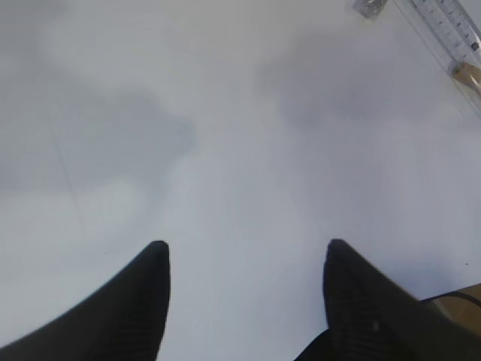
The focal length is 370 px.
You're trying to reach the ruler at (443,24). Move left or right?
right
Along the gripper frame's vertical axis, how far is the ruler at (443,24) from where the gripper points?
7.3 centimeters up
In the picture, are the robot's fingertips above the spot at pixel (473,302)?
yes
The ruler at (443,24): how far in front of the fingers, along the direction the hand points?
approximately 20.0 centimeters
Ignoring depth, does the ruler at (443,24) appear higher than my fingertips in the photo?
yes
